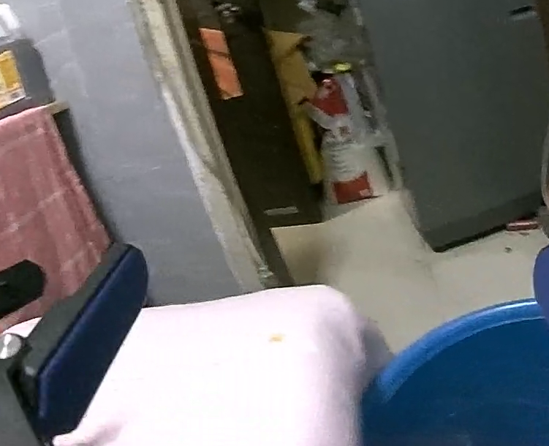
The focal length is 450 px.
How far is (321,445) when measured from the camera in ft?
0.84

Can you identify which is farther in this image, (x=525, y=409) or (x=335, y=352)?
(x=525, y=409)

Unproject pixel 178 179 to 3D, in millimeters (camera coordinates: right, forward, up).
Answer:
(-176, 814, 75)

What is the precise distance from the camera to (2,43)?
669mm

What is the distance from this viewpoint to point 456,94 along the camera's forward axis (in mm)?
1000

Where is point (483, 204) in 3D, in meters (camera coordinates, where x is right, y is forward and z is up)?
(0.566, 1.134, 0.034)

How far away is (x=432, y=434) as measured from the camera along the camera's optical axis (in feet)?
1.41

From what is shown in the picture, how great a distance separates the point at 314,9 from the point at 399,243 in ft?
3.00

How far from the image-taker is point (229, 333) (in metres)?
0.39

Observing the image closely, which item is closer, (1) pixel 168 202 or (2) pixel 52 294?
(2) pixel 52 294

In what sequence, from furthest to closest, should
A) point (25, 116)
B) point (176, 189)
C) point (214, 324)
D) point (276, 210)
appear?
1. point (276, 210)
2. point (176, 189)
3. point (25, 116)
4. point (214, 324)

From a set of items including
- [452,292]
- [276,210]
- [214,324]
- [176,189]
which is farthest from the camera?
[276,210]

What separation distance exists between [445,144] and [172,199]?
0.68 m

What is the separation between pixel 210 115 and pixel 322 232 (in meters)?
0.90

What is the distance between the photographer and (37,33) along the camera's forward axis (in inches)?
28.43

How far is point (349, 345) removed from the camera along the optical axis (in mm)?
363

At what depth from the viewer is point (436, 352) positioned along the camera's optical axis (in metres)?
0.40

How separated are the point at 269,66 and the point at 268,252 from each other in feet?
2.69

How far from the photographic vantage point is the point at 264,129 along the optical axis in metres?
1.57

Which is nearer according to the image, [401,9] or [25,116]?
[25,116]

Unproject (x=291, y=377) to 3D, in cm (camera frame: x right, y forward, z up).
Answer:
(0.9, 31.5, -11.4)

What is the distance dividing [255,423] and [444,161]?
964mm

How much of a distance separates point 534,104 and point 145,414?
3.597 feet
